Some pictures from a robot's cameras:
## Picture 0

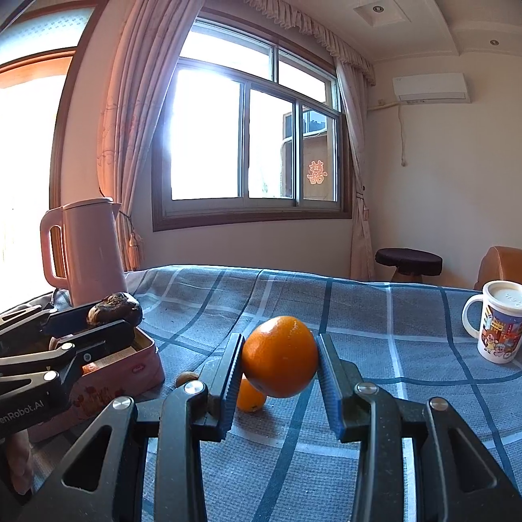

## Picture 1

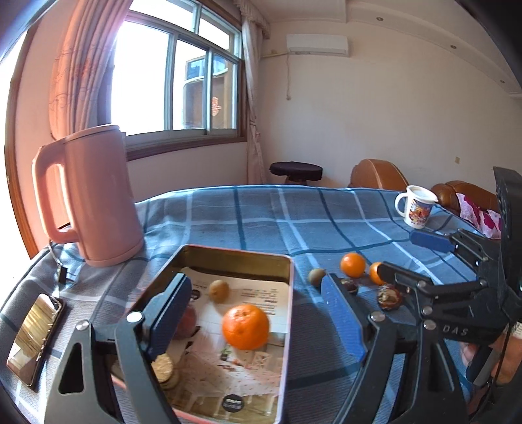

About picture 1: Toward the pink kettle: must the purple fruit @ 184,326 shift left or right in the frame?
Left.
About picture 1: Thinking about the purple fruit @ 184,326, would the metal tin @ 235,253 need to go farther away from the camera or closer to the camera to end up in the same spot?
Closer.
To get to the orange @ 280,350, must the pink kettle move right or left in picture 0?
Right.
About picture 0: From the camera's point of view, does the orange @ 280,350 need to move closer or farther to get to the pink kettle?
Farther.
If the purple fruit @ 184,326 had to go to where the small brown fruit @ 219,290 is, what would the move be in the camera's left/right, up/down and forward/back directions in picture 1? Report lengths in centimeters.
Right 2.3cm, up 1.7cm, forward 6.3cm.
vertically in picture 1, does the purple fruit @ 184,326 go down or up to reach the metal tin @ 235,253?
Up.
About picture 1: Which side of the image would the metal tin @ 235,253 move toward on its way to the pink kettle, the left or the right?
Left.
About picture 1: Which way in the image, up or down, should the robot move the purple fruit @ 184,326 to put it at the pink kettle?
Up.
